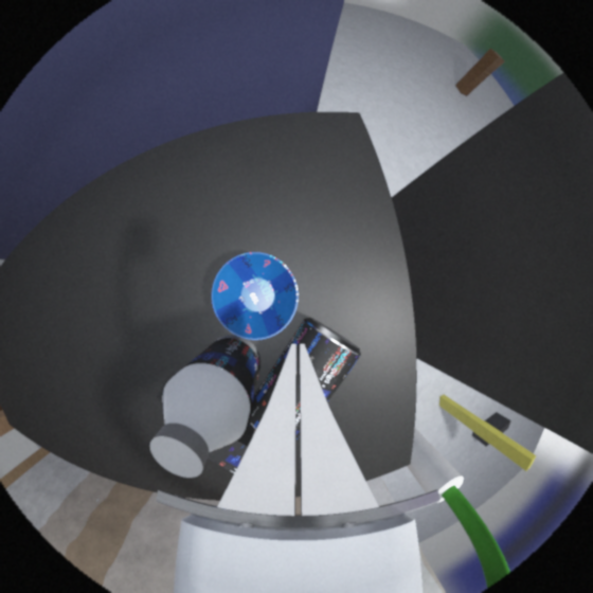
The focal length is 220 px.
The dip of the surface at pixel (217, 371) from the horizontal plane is 90 deg.
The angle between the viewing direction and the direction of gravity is 5 deg.
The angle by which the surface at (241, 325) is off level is 55 deg.
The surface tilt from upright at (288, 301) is 35 deg.
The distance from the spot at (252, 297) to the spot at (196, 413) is 14.4 centimetres.
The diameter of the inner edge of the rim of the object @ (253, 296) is 7.9 centimetres.
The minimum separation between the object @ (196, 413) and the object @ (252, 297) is 0.9 centimetres.
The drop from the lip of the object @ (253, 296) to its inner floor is 3.1 centimetres.
